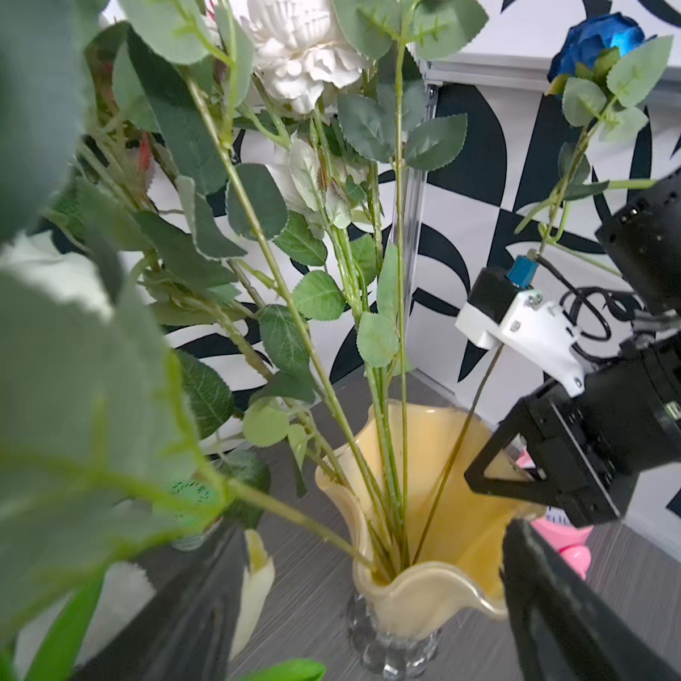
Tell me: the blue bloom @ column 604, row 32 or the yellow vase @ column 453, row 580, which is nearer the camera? Should be the yellow vase.
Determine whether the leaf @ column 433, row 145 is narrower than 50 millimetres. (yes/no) yes
